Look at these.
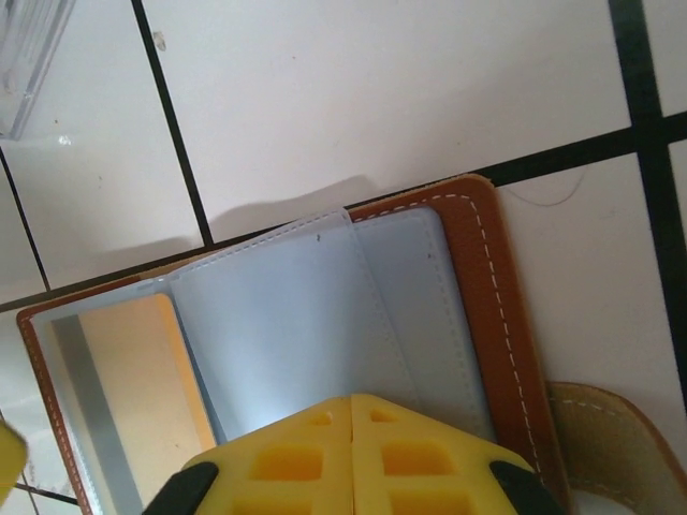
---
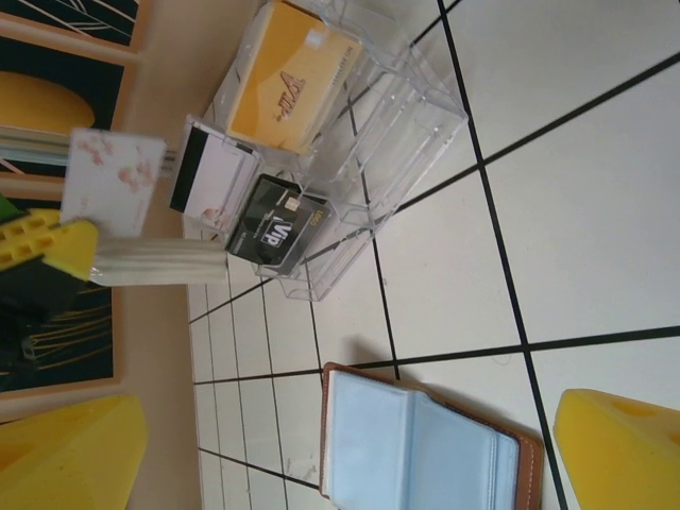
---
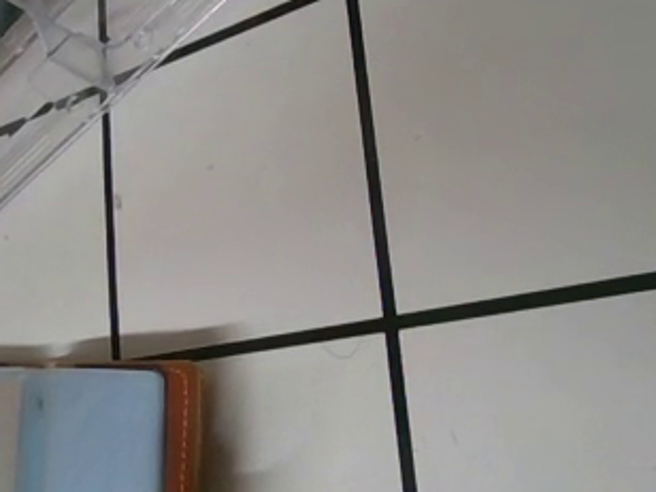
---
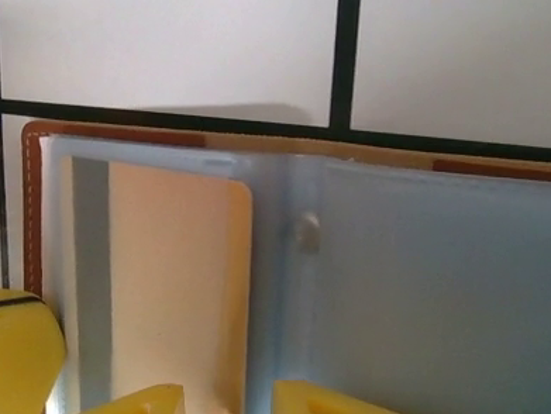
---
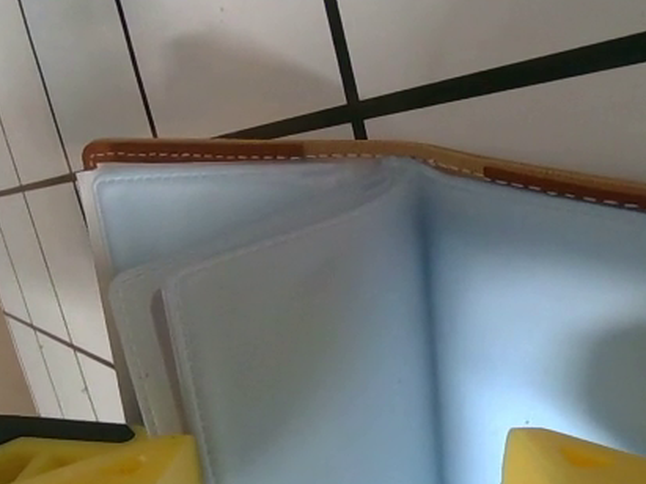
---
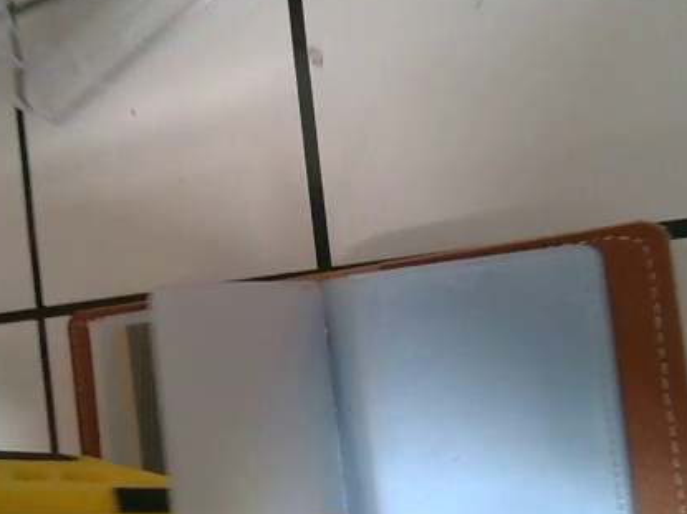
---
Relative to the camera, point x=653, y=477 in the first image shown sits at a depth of 7.2 cm.
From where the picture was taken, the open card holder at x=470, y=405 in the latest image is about 14.5 cm away.
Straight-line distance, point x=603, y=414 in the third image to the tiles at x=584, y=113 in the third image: 7.0 cm.
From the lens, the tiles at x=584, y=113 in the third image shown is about 20.6 cm away.
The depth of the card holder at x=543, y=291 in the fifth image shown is 10.1 cm.
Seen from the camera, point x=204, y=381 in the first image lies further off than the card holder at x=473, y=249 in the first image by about 3.4 cm.
